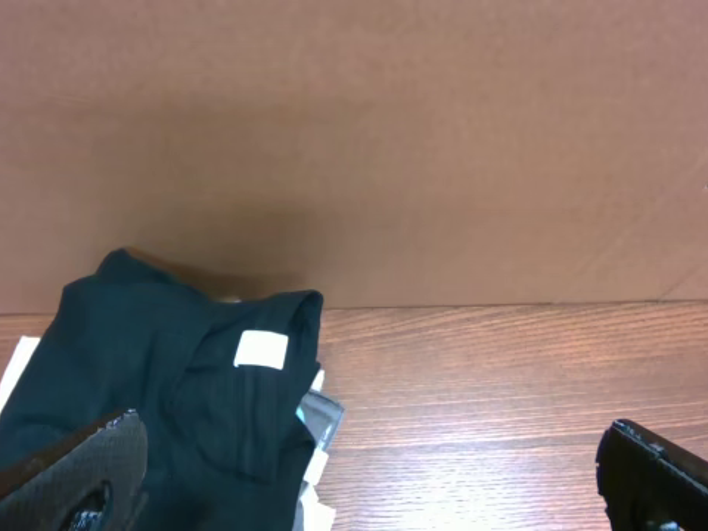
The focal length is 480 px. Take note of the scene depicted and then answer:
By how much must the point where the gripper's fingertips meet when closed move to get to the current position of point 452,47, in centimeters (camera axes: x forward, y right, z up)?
(17.3, 5.2, 15.7)

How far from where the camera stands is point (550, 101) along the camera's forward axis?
30.5cm

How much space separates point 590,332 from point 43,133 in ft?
1.929

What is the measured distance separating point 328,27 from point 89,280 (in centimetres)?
27.3

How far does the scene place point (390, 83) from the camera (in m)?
0.289

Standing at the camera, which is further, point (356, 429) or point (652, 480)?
point (356, 429)

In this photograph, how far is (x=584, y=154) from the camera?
0.352 metres

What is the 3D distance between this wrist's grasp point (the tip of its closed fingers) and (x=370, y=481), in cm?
42.9

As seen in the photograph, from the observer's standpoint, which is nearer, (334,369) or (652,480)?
(652,480)

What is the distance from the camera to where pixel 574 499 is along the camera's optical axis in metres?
0.477

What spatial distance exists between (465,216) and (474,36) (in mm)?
181

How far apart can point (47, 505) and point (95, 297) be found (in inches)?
13.48

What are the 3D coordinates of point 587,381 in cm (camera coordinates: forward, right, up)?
(54.7, 27.4, -13.6)

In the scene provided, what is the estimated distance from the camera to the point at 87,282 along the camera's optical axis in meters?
0.385

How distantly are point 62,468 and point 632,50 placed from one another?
328mm

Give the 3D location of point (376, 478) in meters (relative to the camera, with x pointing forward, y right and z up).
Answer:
(0.484, 0.024, -0.216)

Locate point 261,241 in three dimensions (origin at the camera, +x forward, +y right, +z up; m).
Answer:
(0.442, -0.084, 0.022)

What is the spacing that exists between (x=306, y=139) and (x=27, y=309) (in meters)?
0.424

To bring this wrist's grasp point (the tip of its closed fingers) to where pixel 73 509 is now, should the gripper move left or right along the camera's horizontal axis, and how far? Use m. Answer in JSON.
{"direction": "left", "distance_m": 0.048}

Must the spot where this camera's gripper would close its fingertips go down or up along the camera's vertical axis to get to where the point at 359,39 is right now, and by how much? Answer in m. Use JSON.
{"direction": "up", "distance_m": 0.158}

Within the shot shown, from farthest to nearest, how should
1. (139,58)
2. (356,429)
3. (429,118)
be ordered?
(356,429) → (429,118) → (139,58)

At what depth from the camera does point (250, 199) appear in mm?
385

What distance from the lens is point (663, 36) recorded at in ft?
0.867

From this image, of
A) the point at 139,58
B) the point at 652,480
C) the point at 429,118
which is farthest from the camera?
the point at 429,118

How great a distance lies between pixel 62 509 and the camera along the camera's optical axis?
0.074m

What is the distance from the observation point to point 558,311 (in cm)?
59.8
